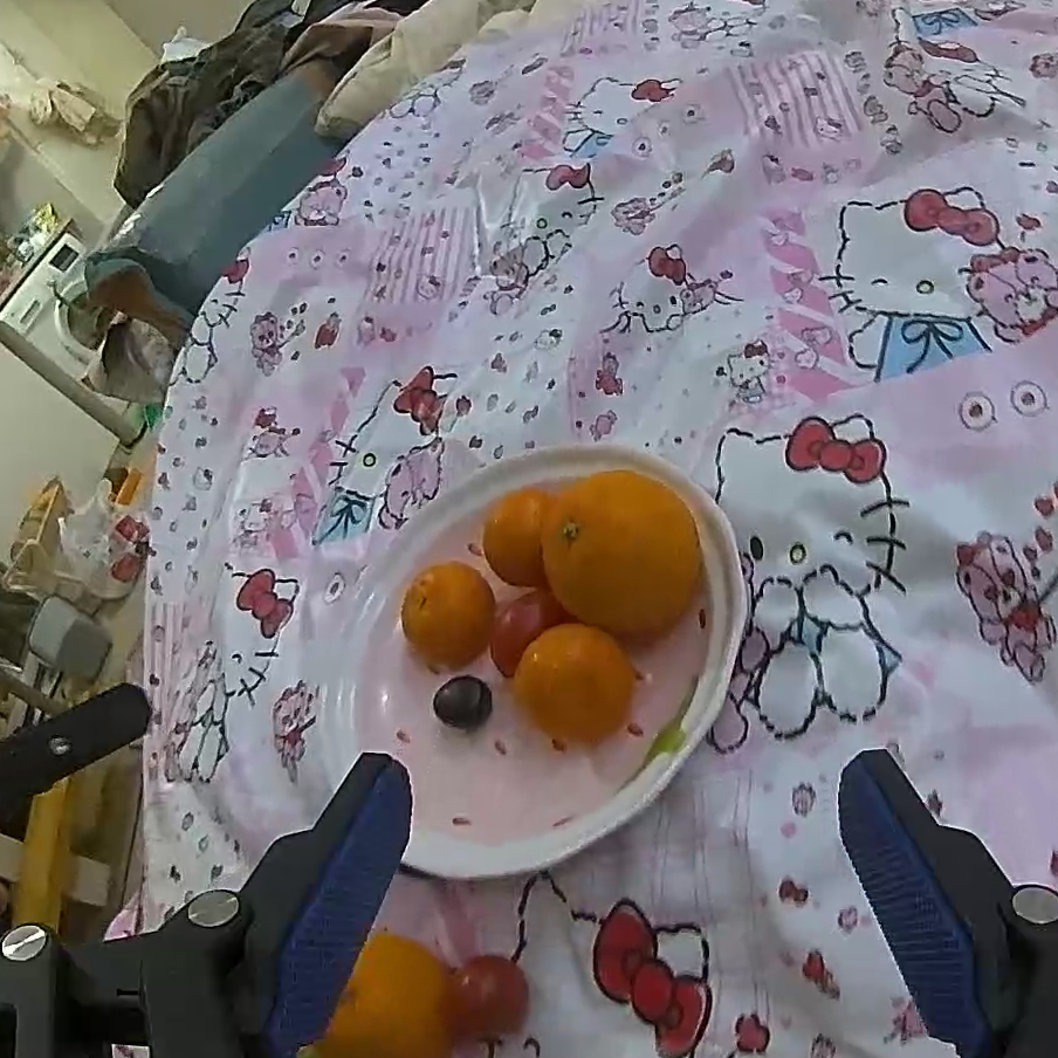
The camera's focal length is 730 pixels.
Between the medium orange located at column 624, row 565 and the red tomato located at column 487, row 988, the distance is 162 mm.
Width-wise, the medium orange located at column 624, row 565 comes in at 59 mm.
As far as I can tell, the medium orange located at column 624, row 565 is 260 mm from the camera.
